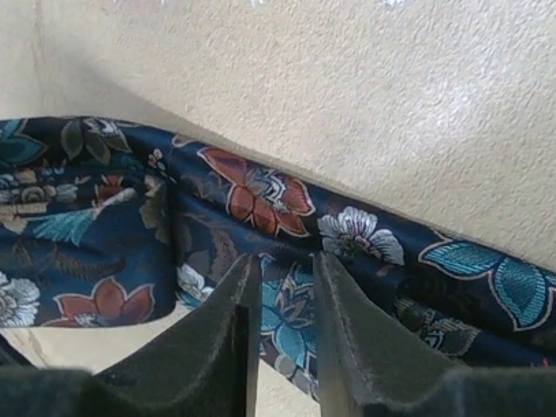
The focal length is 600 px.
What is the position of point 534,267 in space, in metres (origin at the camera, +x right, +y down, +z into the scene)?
(0.052, 0.012, 0.118)

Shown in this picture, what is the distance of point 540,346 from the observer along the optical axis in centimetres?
11.7

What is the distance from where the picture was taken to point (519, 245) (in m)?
0.119

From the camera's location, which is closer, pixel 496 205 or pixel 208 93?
pixel 496 205

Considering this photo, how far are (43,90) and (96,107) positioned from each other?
0.031m

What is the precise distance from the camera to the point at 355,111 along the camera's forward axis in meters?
0.133

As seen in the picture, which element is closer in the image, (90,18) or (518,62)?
(518,62)

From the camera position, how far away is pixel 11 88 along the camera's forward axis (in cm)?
22.7

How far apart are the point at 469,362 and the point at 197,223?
0.276 ft

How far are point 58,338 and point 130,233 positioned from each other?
15.0 centimetres

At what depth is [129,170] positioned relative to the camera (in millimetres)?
178

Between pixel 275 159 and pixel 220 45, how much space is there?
0.032m

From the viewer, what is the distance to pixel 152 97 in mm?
176

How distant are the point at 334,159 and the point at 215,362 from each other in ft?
0.237

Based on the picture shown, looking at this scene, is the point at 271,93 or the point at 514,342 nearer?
the point at 514,342

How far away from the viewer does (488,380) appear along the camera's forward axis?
3.4cm

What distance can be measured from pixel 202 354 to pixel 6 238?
0.098m

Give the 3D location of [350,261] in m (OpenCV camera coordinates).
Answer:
(0.017, 0.013, 0.142)

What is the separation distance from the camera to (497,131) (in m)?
0.114

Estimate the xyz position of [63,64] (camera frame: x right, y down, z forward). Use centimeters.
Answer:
(-7.1, -4.8, 19.9)

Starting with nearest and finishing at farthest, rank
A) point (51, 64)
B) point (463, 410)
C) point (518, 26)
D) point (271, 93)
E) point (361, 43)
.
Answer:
point (463, 410) < point (518, 26) < point (361, 43) < point (271, 93) < point (51, 64)

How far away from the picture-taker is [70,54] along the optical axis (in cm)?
19.5

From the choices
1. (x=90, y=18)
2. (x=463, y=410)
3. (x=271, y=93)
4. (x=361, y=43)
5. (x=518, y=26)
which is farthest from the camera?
(x=90, y=18)
